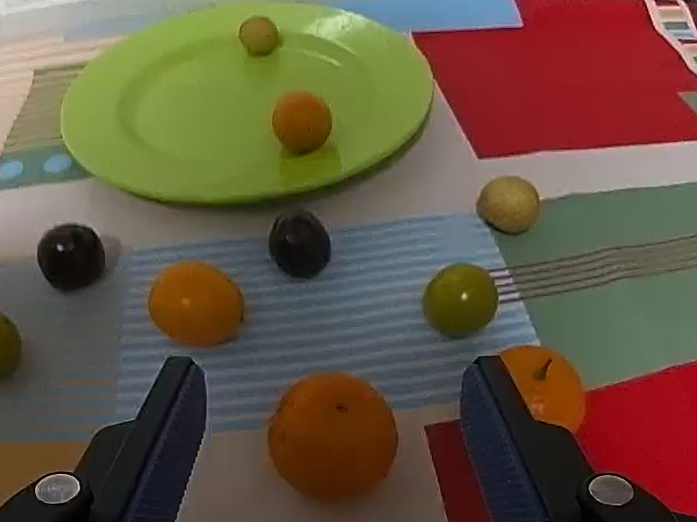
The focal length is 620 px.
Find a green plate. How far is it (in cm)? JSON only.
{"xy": [163, 116], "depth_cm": 35.1}
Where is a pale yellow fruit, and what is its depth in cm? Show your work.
Pixel: (508, 203)
Edge pixels: (480, 190), (538, 219)
Size in pixels = √((538 − 480)² + (219 − 190)²) = 65 px
True size ≈ 2.9 cm
Depth = focal length × true size ÷ size in pixels = 620 × 2.9 ÷ 65 = 27.7 cm
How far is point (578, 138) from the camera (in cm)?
33.8
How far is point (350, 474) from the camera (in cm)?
16.9
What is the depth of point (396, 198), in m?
0.299
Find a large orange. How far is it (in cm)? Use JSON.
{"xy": [332, 437], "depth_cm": 17.1}
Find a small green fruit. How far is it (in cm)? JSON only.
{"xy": [259, 35], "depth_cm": 39.4}
